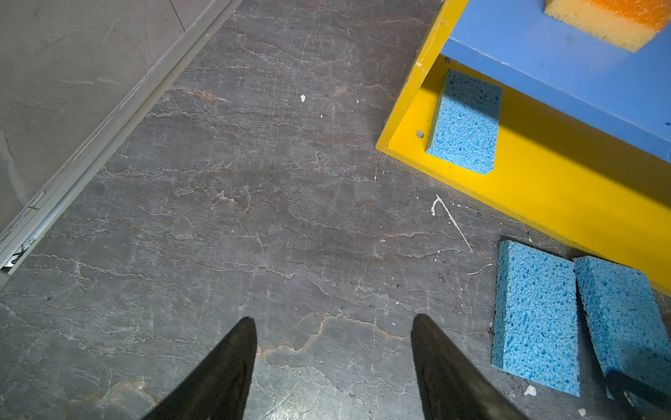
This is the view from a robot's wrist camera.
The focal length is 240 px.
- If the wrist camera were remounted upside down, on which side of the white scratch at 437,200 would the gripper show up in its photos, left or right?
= right
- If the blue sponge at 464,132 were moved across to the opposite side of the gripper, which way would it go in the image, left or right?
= left
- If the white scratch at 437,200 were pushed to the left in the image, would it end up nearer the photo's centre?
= yes
